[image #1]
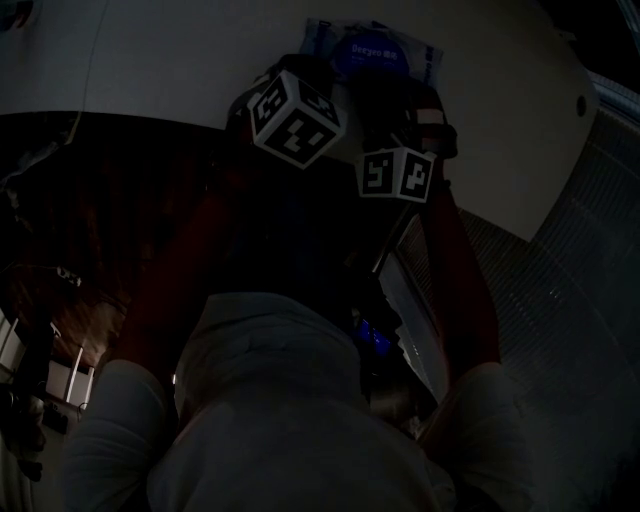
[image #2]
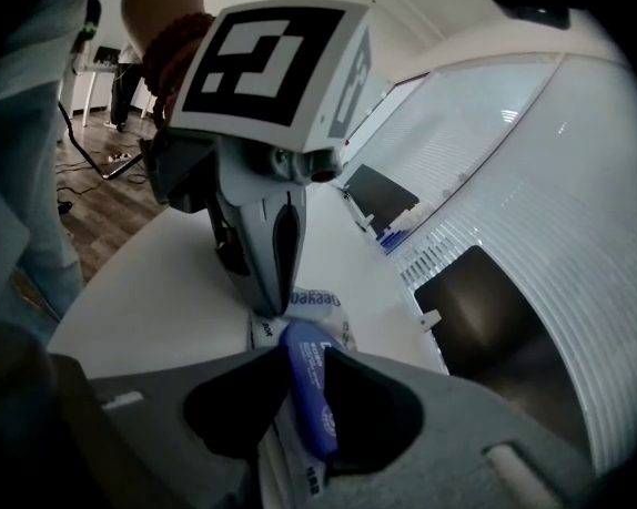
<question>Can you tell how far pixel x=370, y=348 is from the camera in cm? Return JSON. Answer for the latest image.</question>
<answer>{"answer_cm": 20.5}</answer>
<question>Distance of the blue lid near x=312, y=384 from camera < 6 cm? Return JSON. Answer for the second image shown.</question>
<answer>{"answer": false}</answer>
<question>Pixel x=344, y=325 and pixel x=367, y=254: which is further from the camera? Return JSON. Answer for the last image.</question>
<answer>{"answer": "pixel x=367, y=254"}</answer>
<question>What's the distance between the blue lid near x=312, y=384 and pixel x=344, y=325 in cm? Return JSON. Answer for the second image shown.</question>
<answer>{"answer_cm": 7.9}</answer>
